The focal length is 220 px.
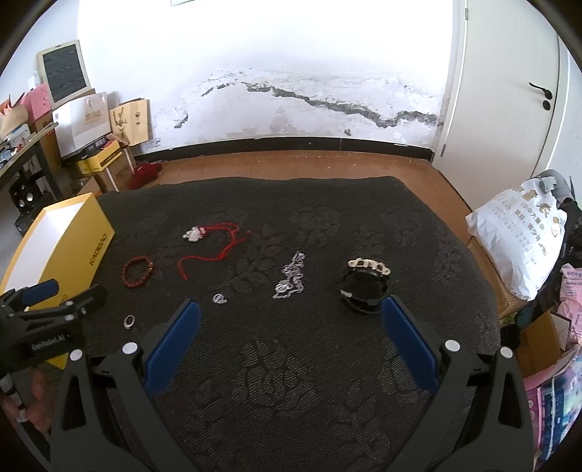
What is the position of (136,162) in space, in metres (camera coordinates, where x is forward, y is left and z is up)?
(1.371, 1.228, 0.595)

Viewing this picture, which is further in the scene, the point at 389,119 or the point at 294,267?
the point at 389,119

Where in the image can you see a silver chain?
[290, 276]

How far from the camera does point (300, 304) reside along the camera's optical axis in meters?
0.272

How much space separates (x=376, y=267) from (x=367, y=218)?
151mm

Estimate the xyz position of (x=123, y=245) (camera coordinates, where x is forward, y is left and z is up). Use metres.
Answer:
(0.338, 0.324, -0.014)

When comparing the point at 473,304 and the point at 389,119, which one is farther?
the point at 389,119

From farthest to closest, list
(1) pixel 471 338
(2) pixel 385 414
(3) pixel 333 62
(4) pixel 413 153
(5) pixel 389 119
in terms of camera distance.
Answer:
(4) pixel 413 153 > (5) pixel 389 119 > (3) pixel 333 62 > (1) pixel 471 338 > (2) pixel 385 414

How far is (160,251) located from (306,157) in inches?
52.01

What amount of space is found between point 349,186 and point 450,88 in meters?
1.556

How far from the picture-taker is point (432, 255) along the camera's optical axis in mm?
321

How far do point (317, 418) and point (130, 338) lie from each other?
0.843 feet

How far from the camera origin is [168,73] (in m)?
1.041

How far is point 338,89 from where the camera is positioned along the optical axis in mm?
1226

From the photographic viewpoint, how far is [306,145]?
1.522m

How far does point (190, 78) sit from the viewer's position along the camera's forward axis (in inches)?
43.48

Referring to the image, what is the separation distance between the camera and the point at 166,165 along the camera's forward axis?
4.903 ft

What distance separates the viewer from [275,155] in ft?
4.897
